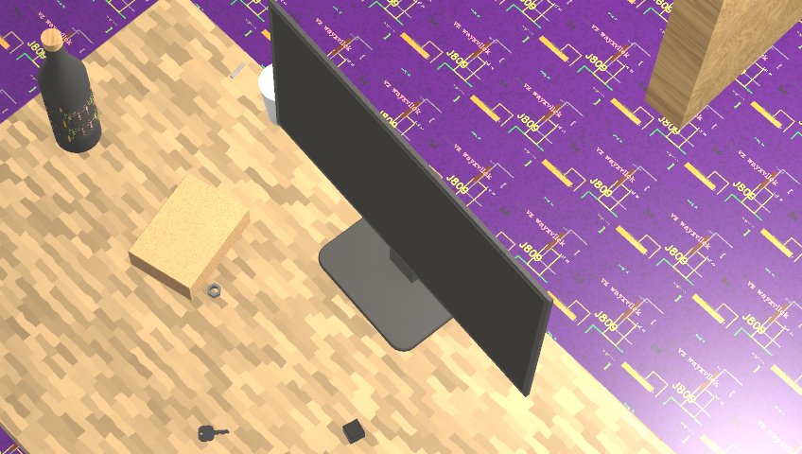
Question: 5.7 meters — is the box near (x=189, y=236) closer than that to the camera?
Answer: Yep

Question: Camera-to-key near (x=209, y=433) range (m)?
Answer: 2.81 meters

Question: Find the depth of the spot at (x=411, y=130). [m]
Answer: 3.81 meters

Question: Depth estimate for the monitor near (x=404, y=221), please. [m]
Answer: 2.72 meters

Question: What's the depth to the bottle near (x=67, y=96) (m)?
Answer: 2.83 meters

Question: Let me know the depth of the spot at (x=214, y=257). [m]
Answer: 2.88 meters

